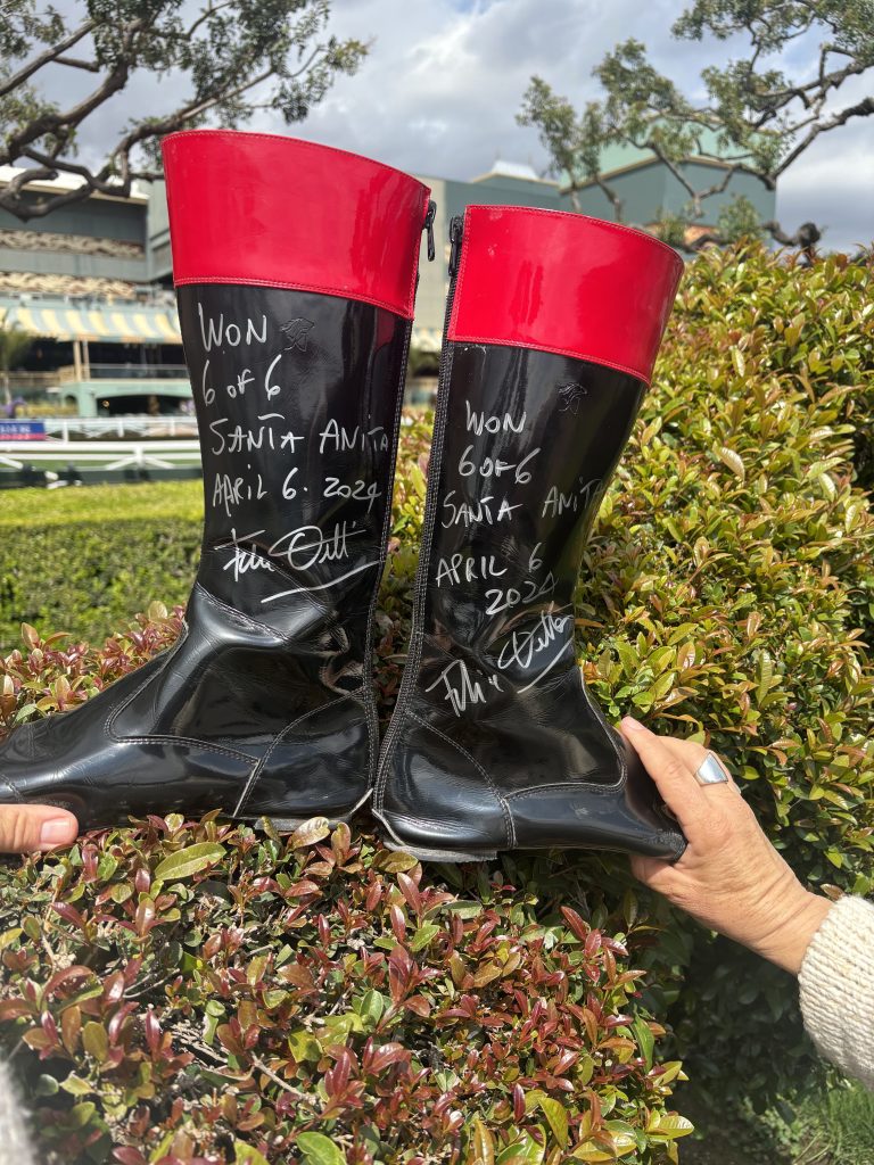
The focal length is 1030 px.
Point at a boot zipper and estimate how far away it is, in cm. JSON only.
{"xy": [429, 523], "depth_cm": 63.5}
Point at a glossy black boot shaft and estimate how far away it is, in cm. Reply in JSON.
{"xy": [514, 609], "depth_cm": 62.9}
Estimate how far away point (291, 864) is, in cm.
62.2
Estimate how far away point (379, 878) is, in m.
0.605
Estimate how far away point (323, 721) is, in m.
0.638
